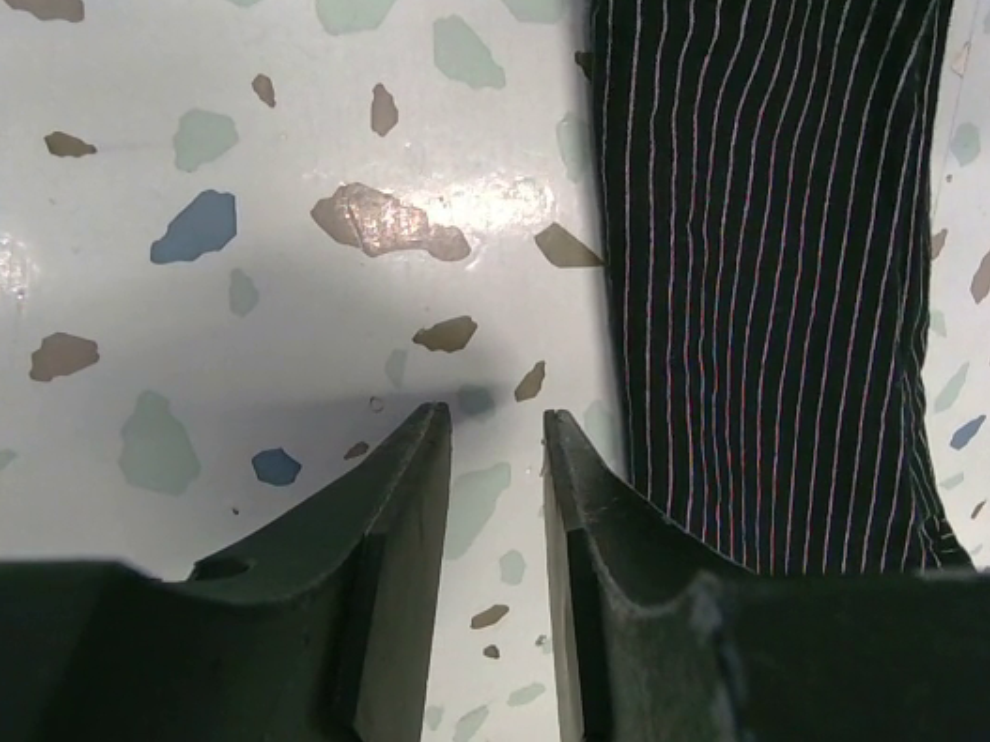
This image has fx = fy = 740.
If the gripper were to line up with the striped fabric seen at <769, 32>, would it shift left or right?
=> right
What is the remaining forward travel for the fingers to reach the striped fabric seen at <769, 32> in mm?
=> around 65 mm
